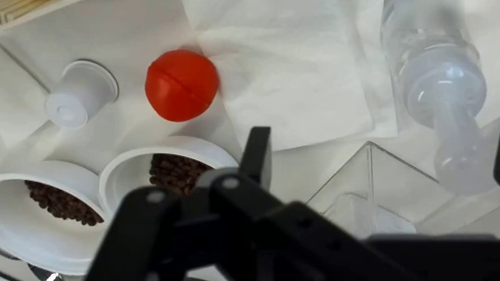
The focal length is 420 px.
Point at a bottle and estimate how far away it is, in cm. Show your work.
Pixel: (433, 56)
Edges: (396, 88), (479, 65)
Size in pixels = sqrt((479 - 396)^2 + (88 - 65)^2) = 86 px
Real size ≈ 4.5 cm
Distance from the camera = focal length * real size / size in pixels = 420 * 4.5 / 86 = 22.0 cm
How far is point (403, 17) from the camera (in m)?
0.290
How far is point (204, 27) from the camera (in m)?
0.336
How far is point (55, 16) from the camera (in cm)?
35.9
